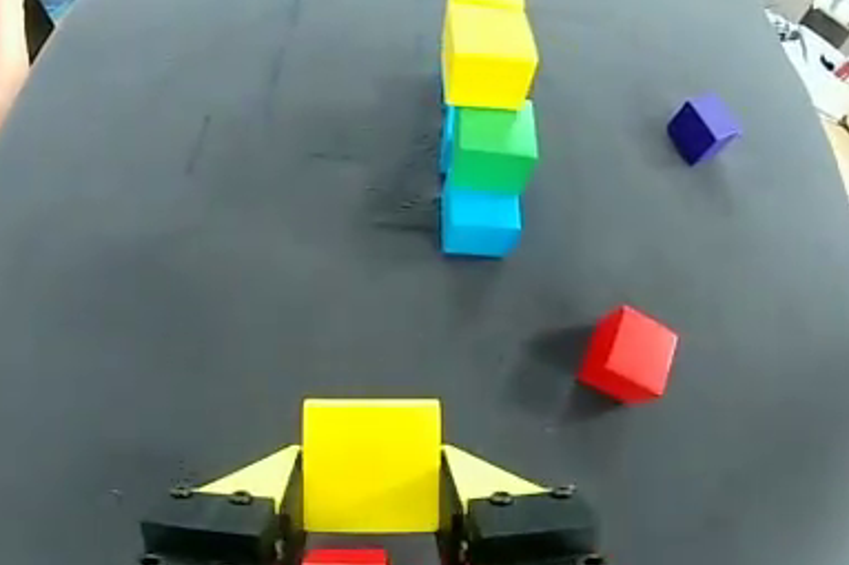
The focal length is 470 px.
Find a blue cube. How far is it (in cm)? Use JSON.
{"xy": [477, 220], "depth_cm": 18.8}
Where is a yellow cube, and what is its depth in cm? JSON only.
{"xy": [371, 448], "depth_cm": 9.8}
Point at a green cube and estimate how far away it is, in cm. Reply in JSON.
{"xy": [493, 145], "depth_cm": 16.5}
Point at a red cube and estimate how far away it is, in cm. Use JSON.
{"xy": [630, 348], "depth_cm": 16.8}
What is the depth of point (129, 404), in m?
0.191
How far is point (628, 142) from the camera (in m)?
0.238
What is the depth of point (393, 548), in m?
0.170
